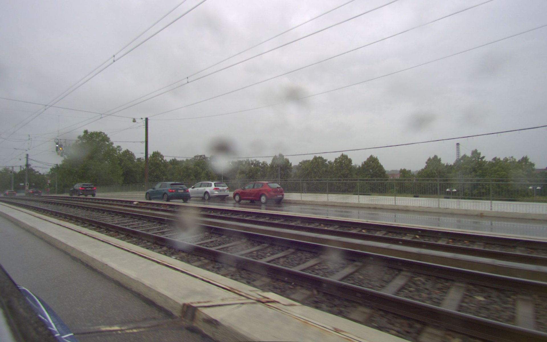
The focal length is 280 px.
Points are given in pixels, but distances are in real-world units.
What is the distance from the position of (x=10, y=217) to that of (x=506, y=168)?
90.6m

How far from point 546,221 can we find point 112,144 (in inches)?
3123

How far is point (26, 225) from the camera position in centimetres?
832

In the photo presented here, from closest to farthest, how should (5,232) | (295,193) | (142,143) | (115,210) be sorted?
(5,232) → (115,210) → (295,193) → (142,143)

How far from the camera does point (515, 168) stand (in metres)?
70.5

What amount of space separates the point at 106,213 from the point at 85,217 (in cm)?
105

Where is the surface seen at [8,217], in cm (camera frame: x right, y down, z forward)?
(-972, 172, 1058)

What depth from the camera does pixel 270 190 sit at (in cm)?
1830

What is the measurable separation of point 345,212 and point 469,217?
5.99m

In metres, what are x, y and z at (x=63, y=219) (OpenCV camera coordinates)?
(-6.49, 1.52, 8.94)

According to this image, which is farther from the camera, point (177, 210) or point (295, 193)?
point (295, 193)

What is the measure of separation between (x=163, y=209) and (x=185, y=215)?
366 centimetres

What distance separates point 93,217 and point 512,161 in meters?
89.7

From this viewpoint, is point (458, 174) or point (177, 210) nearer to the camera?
point (177, 210)

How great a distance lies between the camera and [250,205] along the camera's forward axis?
61.2 ft

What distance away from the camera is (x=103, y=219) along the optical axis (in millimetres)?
10265

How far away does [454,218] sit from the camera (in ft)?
43.1

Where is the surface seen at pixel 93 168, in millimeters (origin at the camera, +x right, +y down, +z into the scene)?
(-38969, -376, 62865)

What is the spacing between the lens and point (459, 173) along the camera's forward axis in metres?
70.7

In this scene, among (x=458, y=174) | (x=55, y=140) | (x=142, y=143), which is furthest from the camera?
(x=458, y=174)

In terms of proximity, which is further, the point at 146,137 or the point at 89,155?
the point at 89,155

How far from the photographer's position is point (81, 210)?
1362cm

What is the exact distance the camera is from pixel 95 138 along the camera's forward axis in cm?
6653
